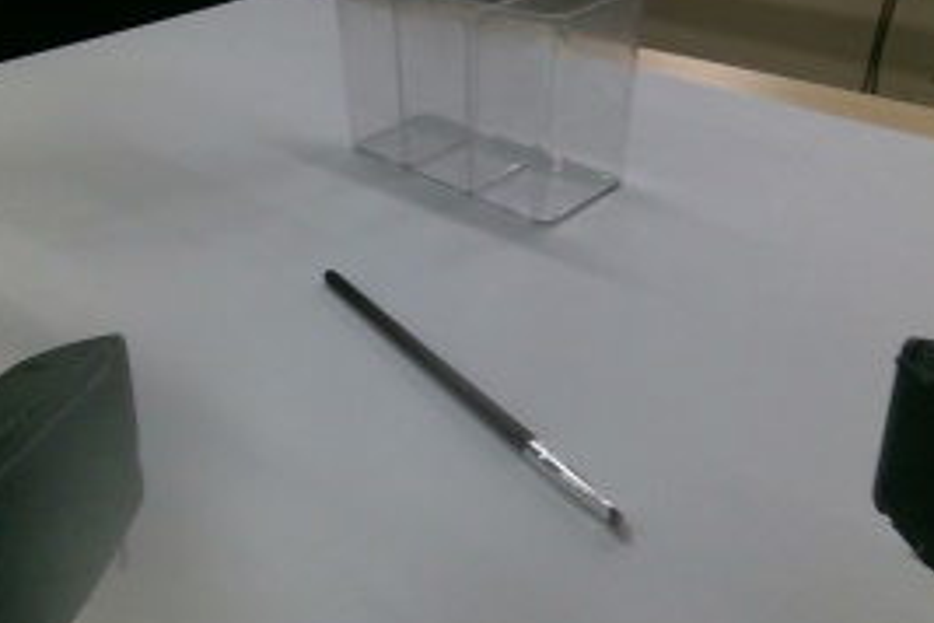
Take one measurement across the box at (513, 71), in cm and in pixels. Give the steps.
Physical size ≈ 13.0 cm
Edge pixels: (345, 52), (630, 85)
Size in the image = √((630 − 345)² + (85 − 52)²) = 287 px
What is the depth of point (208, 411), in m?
0.232
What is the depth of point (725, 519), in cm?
19.2
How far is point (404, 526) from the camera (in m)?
0.195
